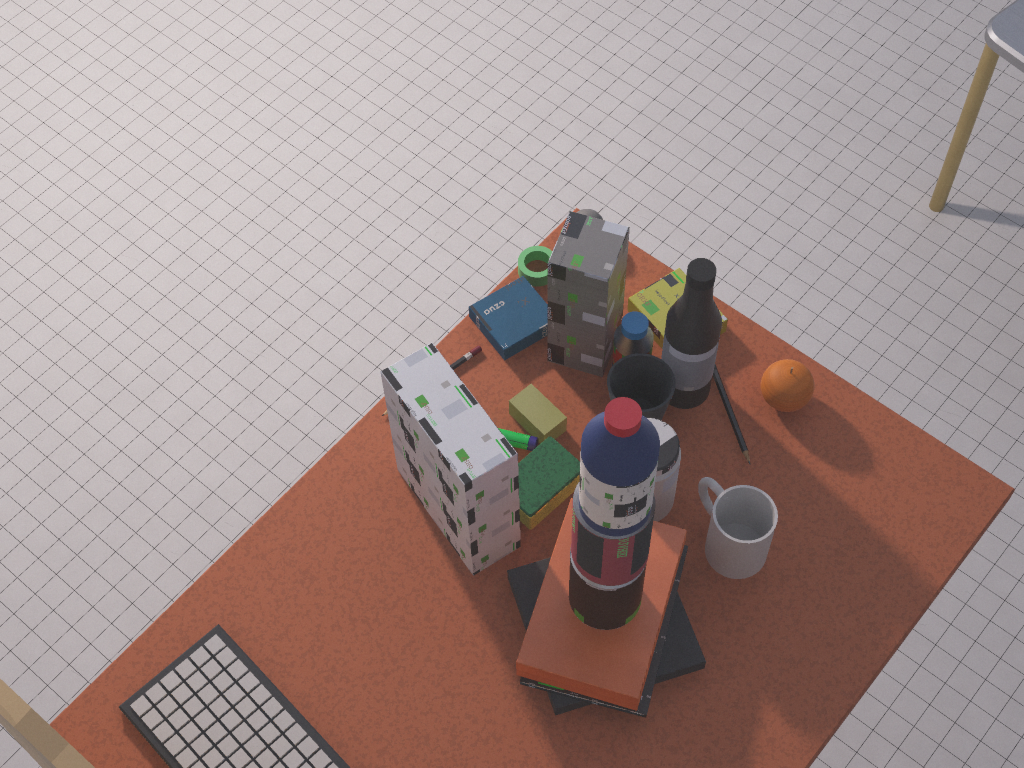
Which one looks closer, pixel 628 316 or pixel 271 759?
pixel 271 759

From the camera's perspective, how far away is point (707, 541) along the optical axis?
5.260 ft

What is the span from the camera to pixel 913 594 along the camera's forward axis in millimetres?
1598

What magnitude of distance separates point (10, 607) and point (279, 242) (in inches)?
32.52

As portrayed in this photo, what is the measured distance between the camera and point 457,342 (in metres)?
1.775

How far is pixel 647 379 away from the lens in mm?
1697

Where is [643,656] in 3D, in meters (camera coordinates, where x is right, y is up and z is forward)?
(0.131, -0.272, 1.497)

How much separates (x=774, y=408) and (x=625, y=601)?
0.362m

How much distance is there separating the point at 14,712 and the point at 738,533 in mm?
775

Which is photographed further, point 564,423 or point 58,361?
point 58,361

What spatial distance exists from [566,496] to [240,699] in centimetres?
41.1

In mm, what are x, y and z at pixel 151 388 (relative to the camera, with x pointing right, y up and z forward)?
(-638, -8, 2658)

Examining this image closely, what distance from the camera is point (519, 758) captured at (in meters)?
1.513

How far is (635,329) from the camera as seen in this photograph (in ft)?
5.474

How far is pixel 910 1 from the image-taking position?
10.223 ft

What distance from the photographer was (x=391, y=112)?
2.984 metres

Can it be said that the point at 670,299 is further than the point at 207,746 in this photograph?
Yes
